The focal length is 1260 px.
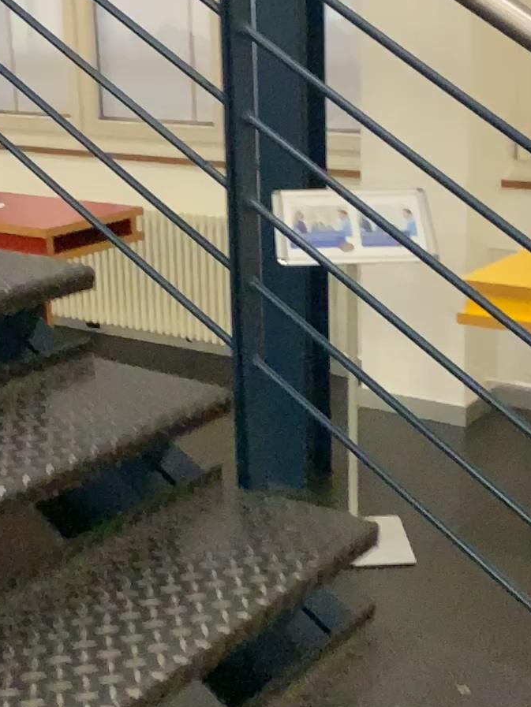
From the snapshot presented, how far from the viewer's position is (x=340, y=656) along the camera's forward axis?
1893 millimetres

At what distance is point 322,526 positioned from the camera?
2038 mm

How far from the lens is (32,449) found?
179 centimetres

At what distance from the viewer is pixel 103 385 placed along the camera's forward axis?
2.05 metres

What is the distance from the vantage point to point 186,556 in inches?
72.0

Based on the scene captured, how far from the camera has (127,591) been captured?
5.63ft

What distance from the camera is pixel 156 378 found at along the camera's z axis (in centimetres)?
210
